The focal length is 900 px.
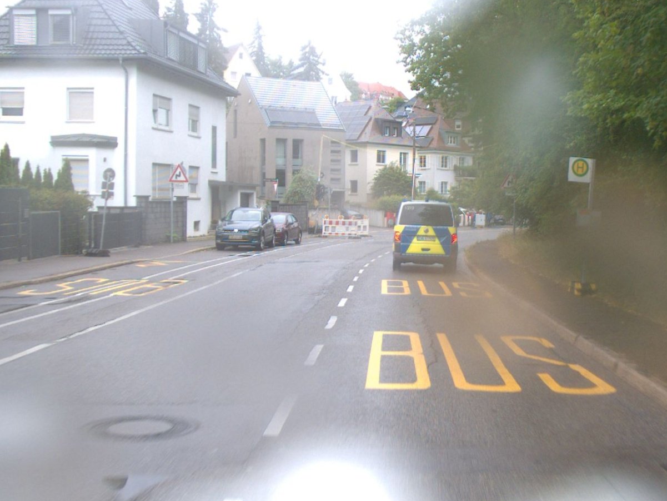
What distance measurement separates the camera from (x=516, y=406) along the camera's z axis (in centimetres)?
749

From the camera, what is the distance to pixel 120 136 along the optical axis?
39.0m

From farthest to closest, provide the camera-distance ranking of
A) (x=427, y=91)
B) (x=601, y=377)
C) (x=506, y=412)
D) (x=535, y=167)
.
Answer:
(x=427, y=91), (x=535, y=167), (x=601, y=377), (x=506, y=412)

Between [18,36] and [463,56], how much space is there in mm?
19038

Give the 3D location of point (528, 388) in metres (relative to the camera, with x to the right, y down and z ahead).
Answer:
(1.82, 1.23, 8.28)

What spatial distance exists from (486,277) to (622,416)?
51.8 ft

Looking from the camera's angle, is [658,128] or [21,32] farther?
[21,32]

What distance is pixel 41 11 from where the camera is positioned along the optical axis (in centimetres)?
3934

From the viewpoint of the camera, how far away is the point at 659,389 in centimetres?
776

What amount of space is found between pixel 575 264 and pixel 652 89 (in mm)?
5294

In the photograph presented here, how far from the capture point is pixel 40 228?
25542mm

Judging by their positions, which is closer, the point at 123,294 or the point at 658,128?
the point at 658,128

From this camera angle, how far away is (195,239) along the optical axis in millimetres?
41638

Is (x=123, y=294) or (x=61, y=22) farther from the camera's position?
(x=61, y=22)

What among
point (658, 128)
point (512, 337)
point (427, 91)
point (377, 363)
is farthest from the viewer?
point (427, 91)

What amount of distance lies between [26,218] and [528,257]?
14109 mm

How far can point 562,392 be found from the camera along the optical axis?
26.4 ft

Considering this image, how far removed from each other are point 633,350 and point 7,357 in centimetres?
674

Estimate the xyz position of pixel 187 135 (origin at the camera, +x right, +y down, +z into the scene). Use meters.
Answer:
(-7.09, -5.35, 44.70)

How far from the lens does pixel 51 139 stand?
39570 mm

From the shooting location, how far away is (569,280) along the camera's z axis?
64.7 feet

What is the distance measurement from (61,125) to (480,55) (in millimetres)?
18298

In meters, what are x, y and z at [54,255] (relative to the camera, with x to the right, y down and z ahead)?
(-7.92, 0.12, 26.45)
